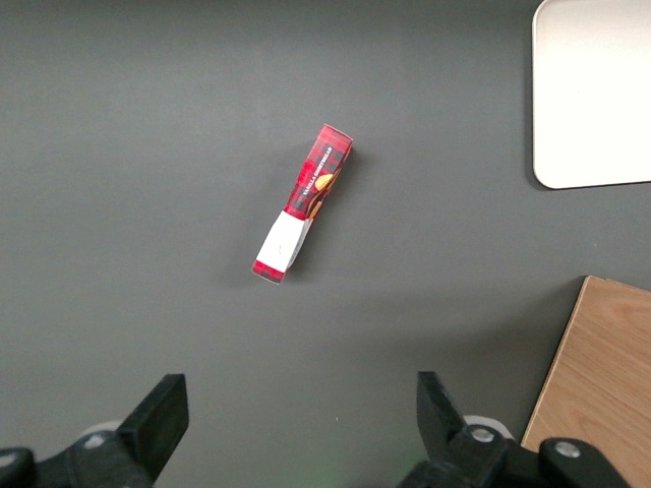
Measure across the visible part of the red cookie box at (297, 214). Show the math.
True size ≈ 20.8 cm
Opposite edges: (265, 278), (340, 131)
Size in pixels = √((340 - 265)² + (278 - 131)²) = 165 px
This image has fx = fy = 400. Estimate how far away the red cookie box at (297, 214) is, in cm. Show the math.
Depth = focal length · true size / size in pixels = 400 · 20.8 / 165 = 50.4 cm
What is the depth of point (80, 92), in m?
0.577
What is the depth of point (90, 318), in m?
0.629
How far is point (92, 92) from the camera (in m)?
0.577
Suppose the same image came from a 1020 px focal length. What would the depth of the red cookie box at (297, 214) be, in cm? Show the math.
Depth = focal length · true size / size in pixels = 1020 · 20.8 / 165 = 128.6 cm
